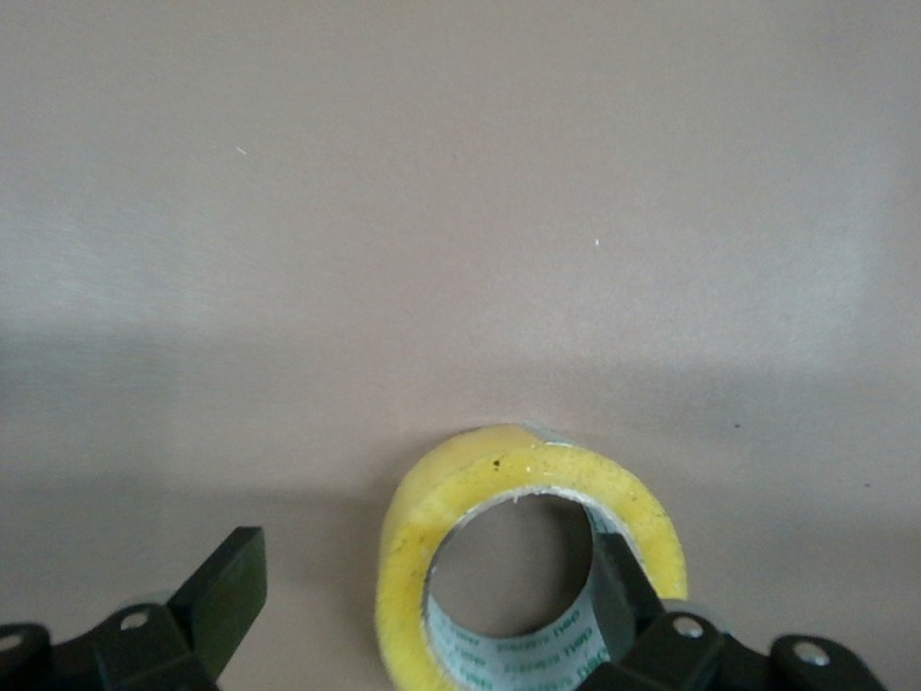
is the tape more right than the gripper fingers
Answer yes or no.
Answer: Yes
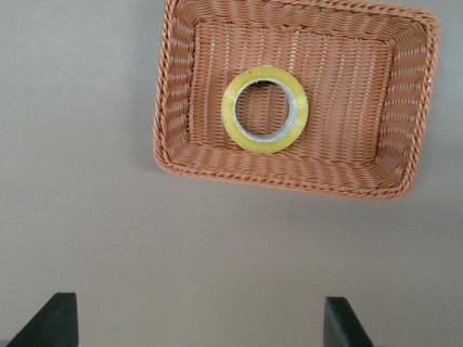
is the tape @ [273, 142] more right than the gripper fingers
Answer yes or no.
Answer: Yes
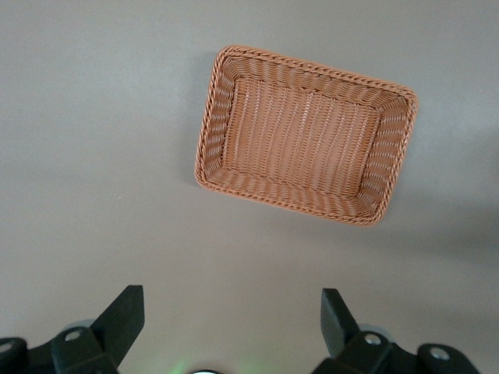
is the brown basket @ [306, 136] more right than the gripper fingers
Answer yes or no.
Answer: Yes
